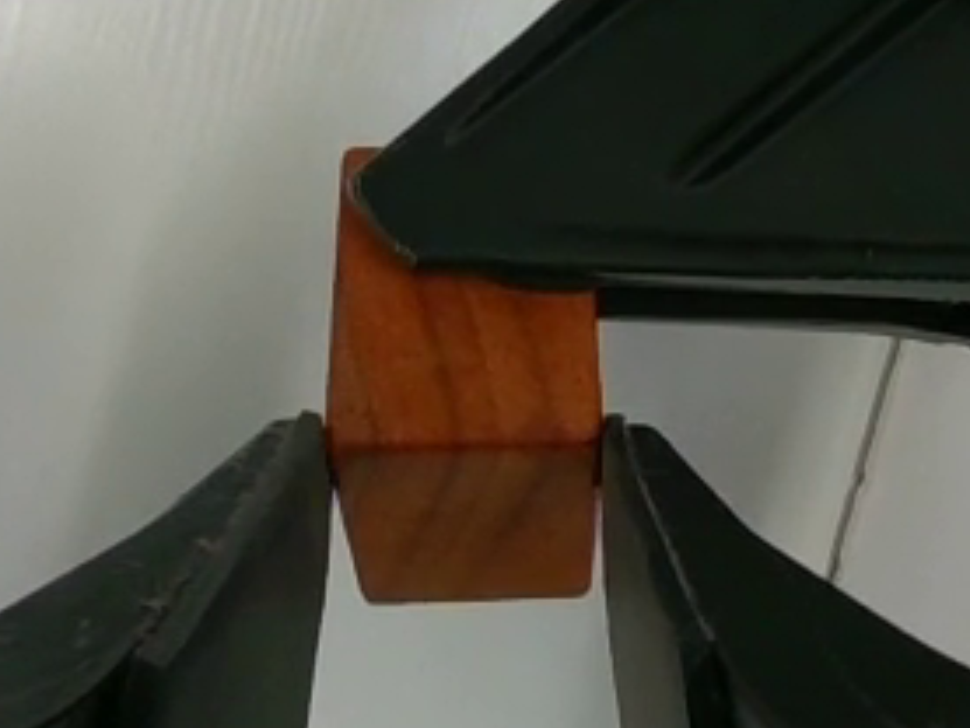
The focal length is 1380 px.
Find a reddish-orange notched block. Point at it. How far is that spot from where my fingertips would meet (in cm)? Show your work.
Where the fingertips would meet: at (458, 456), depth: about 14.9 cm
Reddish-orange notched block: at (463, 386), depth: about 14.8 cm
Forward = object depth - fingertip depth = 14.8 - 14.9 = -0.1 cm
Right of the fingertips: about 0.1 cm
Down from the fingertips: about -0.8 cm
Total distance = sqrt(forward^2 + right^2 + down^2) = sqrt((-0.1)^2 + 0.1^2 + (-0.8)^2) = 0.8 cm
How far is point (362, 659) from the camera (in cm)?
36.0
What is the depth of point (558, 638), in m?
0.383
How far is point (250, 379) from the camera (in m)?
0.338
